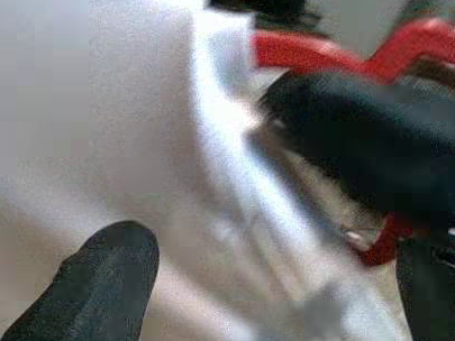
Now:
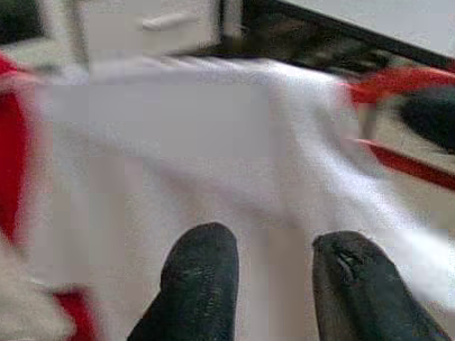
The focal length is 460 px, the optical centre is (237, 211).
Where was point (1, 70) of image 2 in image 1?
out of view
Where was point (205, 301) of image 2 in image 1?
on the gripper
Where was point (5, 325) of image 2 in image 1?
out of view
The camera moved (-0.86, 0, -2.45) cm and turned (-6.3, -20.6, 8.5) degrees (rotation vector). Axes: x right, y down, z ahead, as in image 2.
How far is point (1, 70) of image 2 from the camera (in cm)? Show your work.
Same point in image 1: out of view, so can't triangulate
Estimated depth ≈ 43.2 cm
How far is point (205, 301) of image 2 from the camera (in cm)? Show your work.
Same point in image 1: it moves with the camera, so can't triangulate
Estimated depth ≈ 6.9 cm
